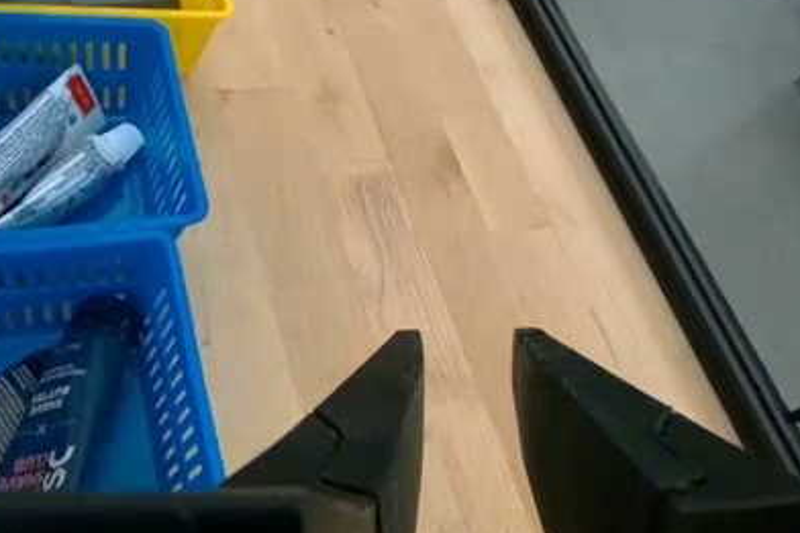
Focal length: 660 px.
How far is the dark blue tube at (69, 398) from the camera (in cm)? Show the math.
Physical size ≈ 2.7 cm
Opposite edges: (40, 386), (107, 415)
Size in pixels = √((107 − 40)² + (415 − 386)²) = 73 px
Distance from the camera = focal length × physical size / size in pixels = 660 × 2.7 / 73 = 24.4 cm
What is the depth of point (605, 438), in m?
0.069
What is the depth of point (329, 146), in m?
0.386
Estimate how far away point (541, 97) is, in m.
0.484
